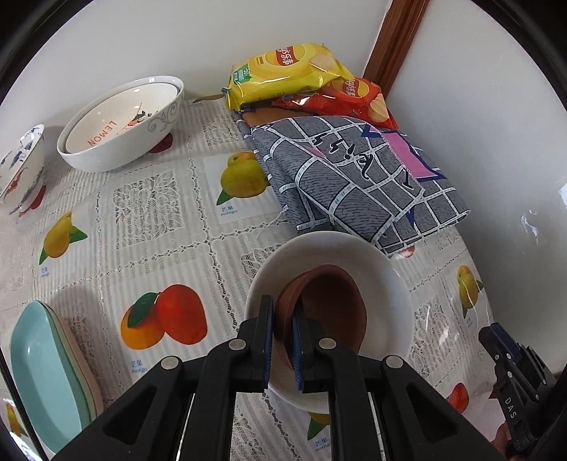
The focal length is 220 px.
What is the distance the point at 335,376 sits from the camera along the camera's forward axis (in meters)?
0.061

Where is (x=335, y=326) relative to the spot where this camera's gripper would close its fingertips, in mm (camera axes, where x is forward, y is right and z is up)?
(4, 37, -18)

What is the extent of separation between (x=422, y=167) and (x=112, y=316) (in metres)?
0.419

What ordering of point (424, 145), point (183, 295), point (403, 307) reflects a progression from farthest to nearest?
point (424, 145), point (183, 295), point (403, 307)

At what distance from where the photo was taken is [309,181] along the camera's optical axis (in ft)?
0.588

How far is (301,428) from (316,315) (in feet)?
0.360

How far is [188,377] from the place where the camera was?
0.208ft

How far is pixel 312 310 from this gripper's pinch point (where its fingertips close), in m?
0.024

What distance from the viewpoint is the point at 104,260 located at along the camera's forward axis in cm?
16.8

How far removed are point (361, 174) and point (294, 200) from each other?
94 mm

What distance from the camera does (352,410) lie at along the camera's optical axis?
4.6 cm

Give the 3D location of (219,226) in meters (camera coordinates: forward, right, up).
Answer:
(0.205, -0.059, 0.019)

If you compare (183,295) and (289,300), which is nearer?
(289,300)

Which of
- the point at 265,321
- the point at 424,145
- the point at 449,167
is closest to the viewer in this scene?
the point at 265,321

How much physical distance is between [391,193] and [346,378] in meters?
0.226

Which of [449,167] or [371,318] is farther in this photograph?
[449,167]

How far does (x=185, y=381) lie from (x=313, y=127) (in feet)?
0.865

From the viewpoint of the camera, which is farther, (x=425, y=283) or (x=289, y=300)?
(x=425, y=283)

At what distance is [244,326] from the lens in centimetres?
9.3

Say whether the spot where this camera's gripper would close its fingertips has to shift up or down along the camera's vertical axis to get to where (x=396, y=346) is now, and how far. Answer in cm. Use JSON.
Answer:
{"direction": "down", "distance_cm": 3.9}

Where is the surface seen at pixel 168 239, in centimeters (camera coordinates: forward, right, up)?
(19.1, -10.7, 0.7)

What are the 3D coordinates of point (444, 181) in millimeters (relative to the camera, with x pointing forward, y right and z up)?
(245, 245, 97)

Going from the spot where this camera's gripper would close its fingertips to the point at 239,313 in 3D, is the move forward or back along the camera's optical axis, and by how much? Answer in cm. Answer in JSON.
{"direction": "forward", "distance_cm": 4.4}

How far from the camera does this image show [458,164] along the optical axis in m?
0.315

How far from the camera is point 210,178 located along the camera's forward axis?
22.7cm

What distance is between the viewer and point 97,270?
0.531 feet

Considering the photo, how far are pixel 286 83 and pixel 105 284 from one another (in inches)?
12.89
